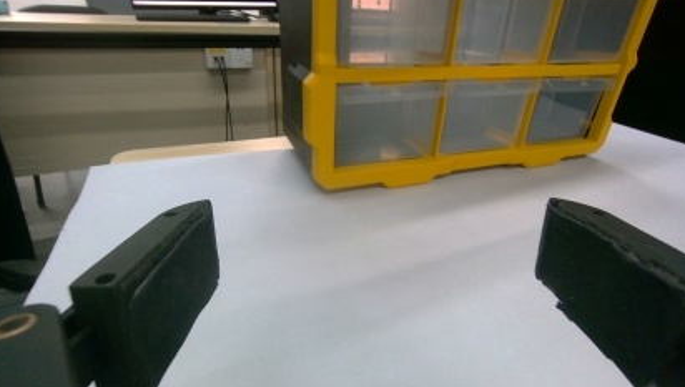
I'm checking: point (569, 181) further than 100 cm from the camera? True or false?
false
Which is the more distant of the desk at (128, 25) and the organiser at (454, 85)?
the desk
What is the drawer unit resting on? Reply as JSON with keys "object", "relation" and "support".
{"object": "drawer unit", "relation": "on", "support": "white tabletop"}
For this image, determine the depth of point (333, 377). I need it in centimetres.
18.8 cm
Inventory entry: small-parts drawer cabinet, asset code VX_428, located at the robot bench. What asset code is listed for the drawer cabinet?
VX_428
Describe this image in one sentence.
A yellow-framed organiser with clear drawers stands on a white tabletop, with two black gripper fingers in the foreground and another desk in the background.
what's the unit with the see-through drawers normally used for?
It's normally used for storing and sorting small parts.
